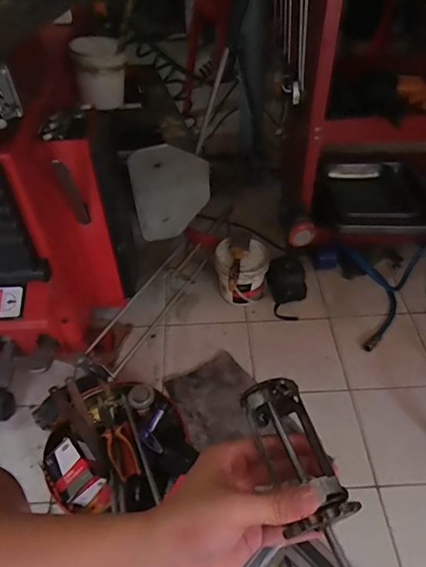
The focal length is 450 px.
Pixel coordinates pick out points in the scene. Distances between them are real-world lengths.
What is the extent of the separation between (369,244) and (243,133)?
0.53 m

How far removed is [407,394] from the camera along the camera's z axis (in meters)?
0.95

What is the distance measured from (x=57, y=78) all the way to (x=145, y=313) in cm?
54.8

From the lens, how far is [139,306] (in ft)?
3.64

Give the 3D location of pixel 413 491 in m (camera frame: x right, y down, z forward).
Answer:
(0.361, 0.376, 0.816)

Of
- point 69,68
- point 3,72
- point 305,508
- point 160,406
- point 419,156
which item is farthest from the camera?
point 419,156

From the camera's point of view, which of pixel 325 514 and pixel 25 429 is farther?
pixel 25 429

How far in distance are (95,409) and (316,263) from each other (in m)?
0.67

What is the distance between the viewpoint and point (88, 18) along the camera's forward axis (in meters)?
1.15

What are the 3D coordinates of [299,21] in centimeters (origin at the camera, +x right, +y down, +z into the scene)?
(16.9, -51.1, 88.1)

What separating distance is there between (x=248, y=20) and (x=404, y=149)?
1.943 ft

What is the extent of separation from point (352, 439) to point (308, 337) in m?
0.26

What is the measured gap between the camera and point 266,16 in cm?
116.7

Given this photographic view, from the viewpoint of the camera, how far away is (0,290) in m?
0.82

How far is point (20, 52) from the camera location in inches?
30.77

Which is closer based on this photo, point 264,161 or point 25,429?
point 25,429

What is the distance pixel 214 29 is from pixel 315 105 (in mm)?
985

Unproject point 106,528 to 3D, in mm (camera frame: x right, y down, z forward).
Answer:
(-73, 167, 307)

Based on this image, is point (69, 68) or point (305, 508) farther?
point (69, 68)

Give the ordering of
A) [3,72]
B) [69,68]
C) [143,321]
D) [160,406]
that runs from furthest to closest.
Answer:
[143,321]
[69,68]
[160,406]
[3,72]

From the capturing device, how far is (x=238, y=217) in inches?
58.16

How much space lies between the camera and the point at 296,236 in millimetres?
957

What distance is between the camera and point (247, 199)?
57.40 inches
